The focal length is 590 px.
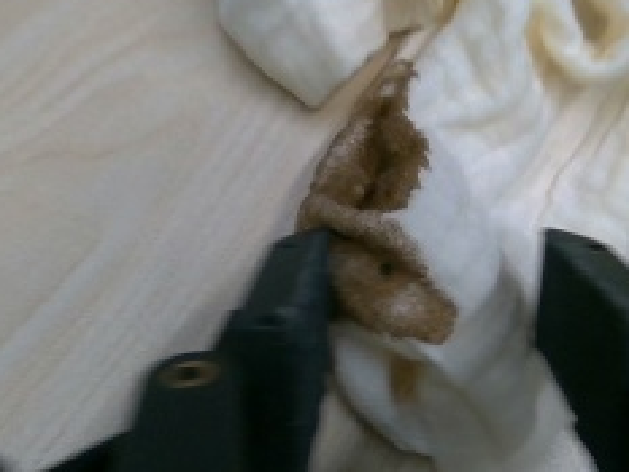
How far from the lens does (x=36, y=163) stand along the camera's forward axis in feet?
0.43

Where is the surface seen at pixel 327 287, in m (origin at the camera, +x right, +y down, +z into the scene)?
(0.002, 0.008, 0.092)

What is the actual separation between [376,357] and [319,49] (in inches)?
3.03

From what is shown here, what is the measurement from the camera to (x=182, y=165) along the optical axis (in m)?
0.13

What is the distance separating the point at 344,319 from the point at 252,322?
24 millimetres

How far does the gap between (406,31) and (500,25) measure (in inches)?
1.43

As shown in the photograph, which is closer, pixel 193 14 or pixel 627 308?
pixel 627 308

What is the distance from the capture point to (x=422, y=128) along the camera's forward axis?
103 millimetres

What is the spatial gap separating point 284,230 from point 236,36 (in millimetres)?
50

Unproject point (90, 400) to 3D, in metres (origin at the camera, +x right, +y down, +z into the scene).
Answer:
(-0.041, 0.030, 0.113)

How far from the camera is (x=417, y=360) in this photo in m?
0.09

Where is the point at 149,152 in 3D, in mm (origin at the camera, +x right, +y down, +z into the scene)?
(-36, -18, 134)

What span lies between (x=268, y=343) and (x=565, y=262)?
0.04 meters

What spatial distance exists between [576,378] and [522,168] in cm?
5.3

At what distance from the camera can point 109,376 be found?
115 millimetres

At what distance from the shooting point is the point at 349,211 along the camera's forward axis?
0.10 meters

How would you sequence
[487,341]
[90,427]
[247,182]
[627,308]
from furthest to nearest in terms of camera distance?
[247,182] → [90,427] → [487,341] → [627,308]

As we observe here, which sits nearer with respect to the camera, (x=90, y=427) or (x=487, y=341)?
(x=487, y=341)

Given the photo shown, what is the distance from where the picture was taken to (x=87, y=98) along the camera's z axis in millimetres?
139

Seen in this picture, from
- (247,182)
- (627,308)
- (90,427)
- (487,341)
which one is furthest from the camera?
(247,182)

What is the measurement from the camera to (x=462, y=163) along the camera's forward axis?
0.357 ft

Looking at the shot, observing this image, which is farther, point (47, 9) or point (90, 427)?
point (47, 9)

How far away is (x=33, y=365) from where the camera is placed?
115 millimetres
